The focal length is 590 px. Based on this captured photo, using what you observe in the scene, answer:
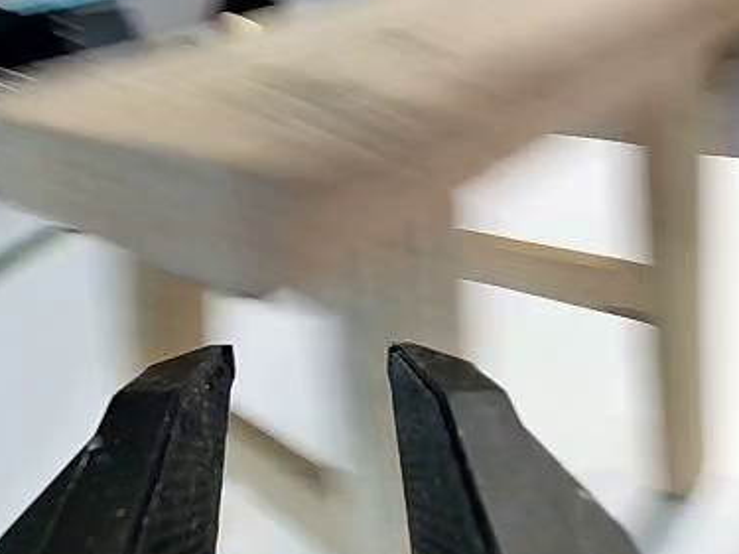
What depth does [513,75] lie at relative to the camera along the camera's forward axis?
12.2 centimetres

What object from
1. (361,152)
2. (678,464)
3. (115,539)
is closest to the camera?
(115,539)

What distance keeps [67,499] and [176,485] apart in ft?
0.040

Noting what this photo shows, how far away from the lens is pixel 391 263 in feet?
0.349

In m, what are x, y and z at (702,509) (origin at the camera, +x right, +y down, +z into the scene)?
(0.142, 0.101, 0.273)

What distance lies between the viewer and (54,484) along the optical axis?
59mm

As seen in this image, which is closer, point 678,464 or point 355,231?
point 355,231

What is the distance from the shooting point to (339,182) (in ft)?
0.296

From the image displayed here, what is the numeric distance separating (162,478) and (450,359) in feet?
0.140

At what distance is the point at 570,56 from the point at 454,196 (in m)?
0.046

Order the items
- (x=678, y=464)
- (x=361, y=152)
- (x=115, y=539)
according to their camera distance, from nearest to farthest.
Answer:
(x=115, y=539), (x=361, y=152), (x=678, y=464)

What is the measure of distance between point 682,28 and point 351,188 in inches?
4.61

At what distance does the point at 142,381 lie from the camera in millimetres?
77

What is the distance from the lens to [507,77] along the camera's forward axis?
0.395ft

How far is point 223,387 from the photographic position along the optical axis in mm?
90

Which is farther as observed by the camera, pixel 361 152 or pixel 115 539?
pixel 361 152

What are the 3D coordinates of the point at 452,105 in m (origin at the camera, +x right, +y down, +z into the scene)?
(0.014, -0.030, 0.109)

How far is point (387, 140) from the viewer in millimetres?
98

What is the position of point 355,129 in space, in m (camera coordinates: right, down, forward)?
(-0.002, -0.024, 0.098)

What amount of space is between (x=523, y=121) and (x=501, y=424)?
7.2 cm

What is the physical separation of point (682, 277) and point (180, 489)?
0.201 m

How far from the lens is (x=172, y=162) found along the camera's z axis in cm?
9.6
